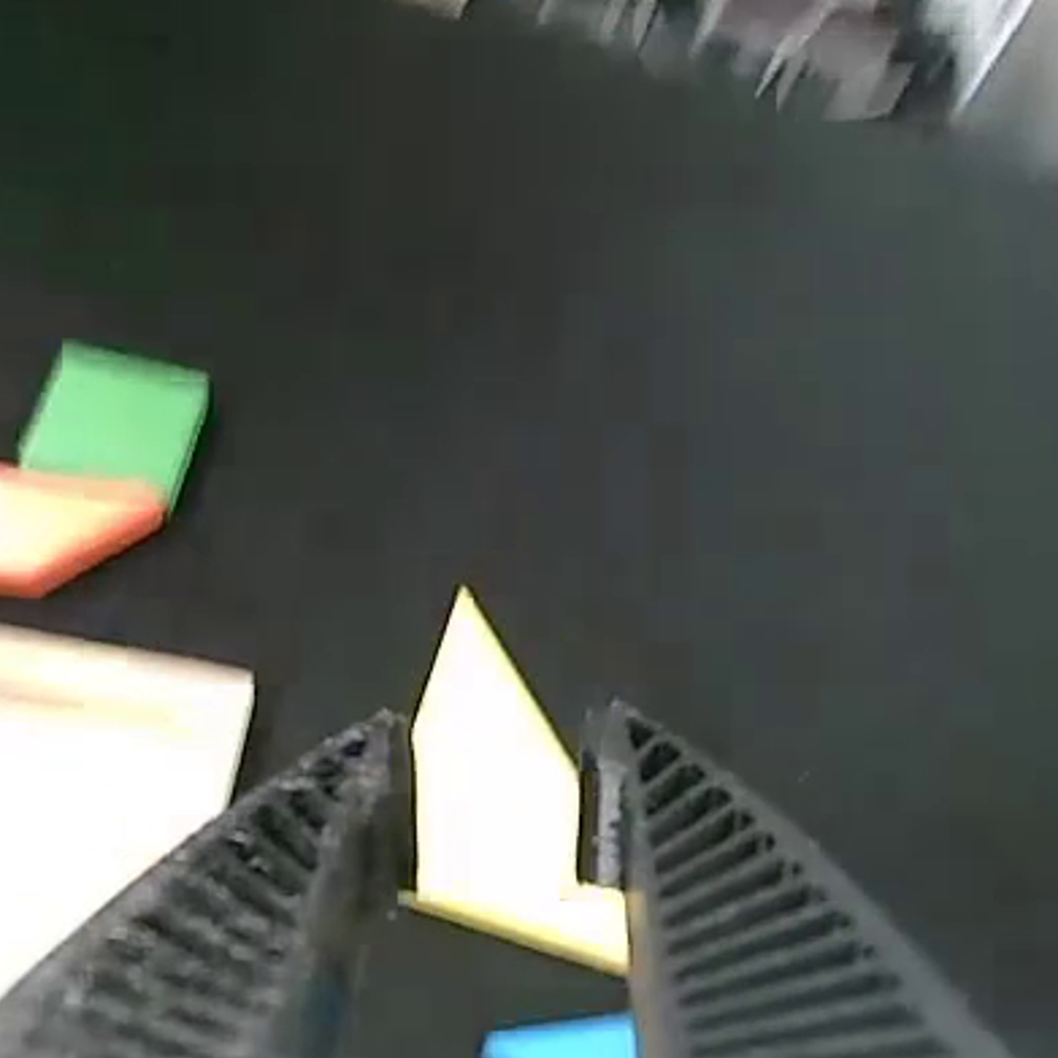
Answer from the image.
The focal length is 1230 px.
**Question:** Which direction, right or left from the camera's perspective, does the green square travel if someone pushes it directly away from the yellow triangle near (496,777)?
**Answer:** left

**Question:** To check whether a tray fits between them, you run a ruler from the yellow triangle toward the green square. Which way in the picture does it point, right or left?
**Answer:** left

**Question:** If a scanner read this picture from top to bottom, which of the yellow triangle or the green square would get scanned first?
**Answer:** the green square

